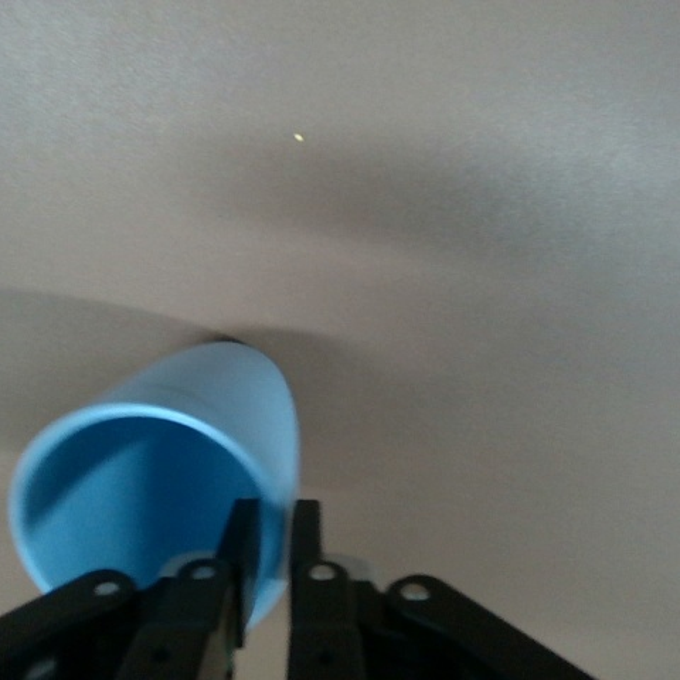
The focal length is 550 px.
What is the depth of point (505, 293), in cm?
24.9
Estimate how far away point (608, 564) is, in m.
0.32
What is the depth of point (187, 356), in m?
0.21
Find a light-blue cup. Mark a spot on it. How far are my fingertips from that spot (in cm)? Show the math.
Where the fingertips would meet: at (275, 553), depth: about 16.4 cm
Light-blue cup: at (128, 485), depth: about 19.5 cm
Ahead = object depth - fingertip depth = 19.5 - 16.4 = 3.1 cm
Right of the fingertips: about -5.5 cm
Down from the fingertips: about -1.3 cm
Total distance = sqrt(ahead^2 + right^2 + down^2) = sqrt(3.1^2 + (-5.5)^2 + (-1.3)^2) = 6.4 cm
